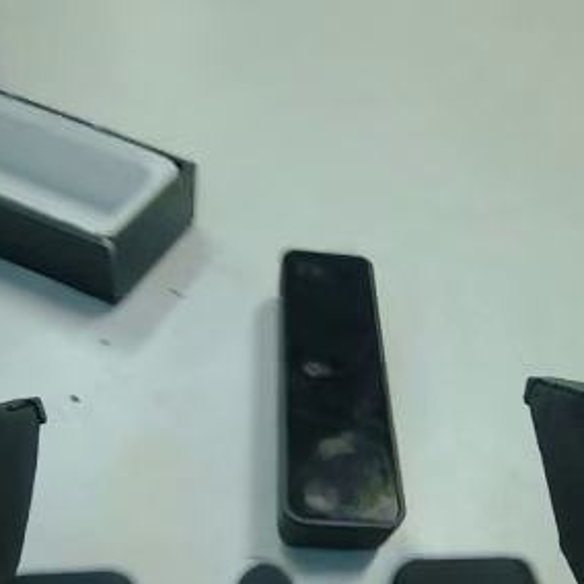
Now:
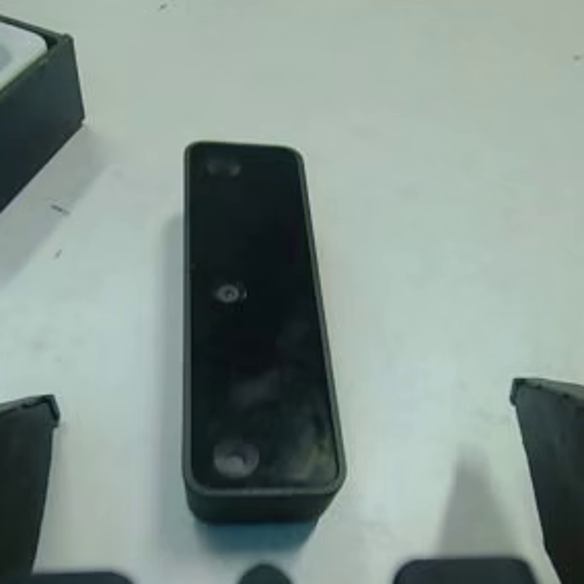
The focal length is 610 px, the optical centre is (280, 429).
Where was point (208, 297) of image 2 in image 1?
[300, 371]
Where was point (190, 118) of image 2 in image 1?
[284, 221]
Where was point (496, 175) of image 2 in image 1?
[533, 281]
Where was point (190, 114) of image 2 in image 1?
[285, 218]
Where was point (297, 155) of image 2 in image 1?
[368, 262]
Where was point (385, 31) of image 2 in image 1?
[441, 157]
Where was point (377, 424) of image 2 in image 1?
[429, 481]
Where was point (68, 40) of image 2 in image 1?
[193, 165]
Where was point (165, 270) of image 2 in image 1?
[259, 346]
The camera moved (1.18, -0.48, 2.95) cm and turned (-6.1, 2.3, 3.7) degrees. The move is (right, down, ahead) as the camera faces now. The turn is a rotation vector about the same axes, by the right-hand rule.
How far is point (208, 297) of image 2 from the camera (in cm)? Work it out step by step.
Match in image 1: (300, 371)
Lens distortion: small
Corrected for the turn = (300, 371) rotated by (6.1, -2.3, -3.7) degrees = (270, 304)
Parallax in x = 270 - 208 = 62 px
Pixels from centre = 270 - 280 = -10 px
Depth = (focal length * move right - pixels from centre * move ahead) / parallax = (610 * 1.18 - (-10) * 2.95) / 62 = (719.8 - (-29.5)) / 62 = 749.3 / 62 = 12.1 cm
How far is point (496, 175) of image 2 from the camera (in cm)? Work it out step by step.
Match in image 1: (533, 281)
Lens distortion: small
Corrected for the turn = (533, 281) rotated by (6.1, -2.3, -3.7) degrees = (500, 197)
Parallax in y = 197 - 175 = 22 px
Pixels from centre = 197 - 429 = -232 px
Depth = (focal length * move down - pixels from centre * move ahead) / parallax = (610 * (-0.48) - (-232) * 2.95) / 22 = (-292.8 - (-684.4)) / 22 = 391.6 / 22 = 17.8 cm
